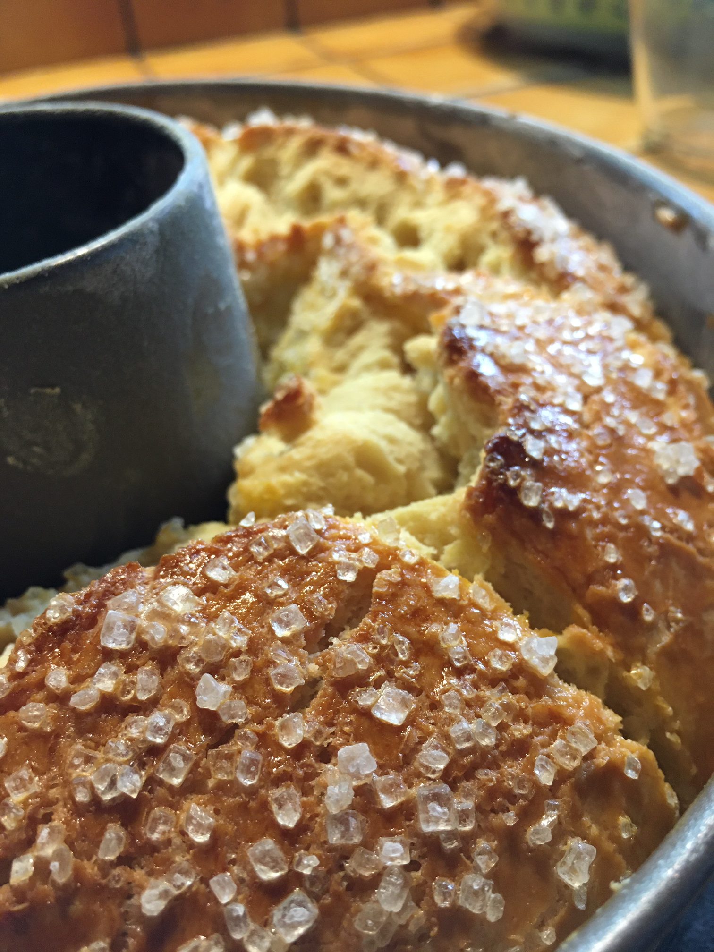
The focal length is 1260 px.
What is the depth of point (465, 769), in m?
0.317
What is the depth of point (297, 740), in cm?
31.7
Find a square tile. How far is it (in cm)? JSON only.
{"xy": [233, 58], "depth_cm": 66.6}
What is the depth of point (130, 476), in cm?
35.9
